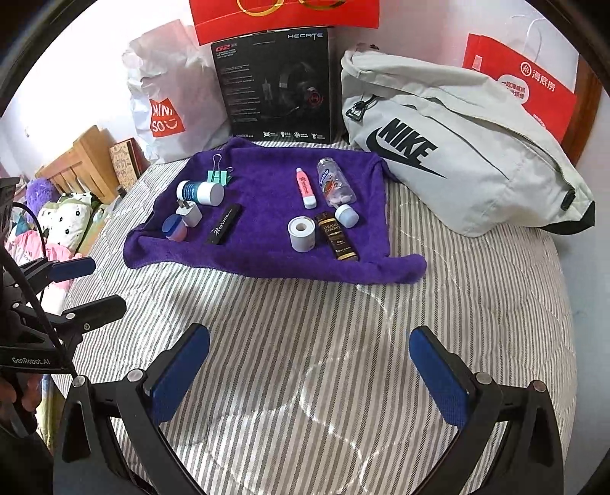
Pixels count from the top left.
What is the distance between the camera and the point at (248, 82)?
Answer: 32 cm.
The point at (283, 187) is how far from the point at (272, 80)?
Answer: 21 cm.
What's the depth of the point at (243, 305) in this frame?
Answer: 25 cm.
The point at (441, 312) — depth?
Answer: 23 cm.
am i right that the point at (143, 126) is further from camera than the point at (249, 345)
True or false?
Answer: True.
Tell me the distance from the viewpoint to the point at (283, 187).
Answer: 34 cm.
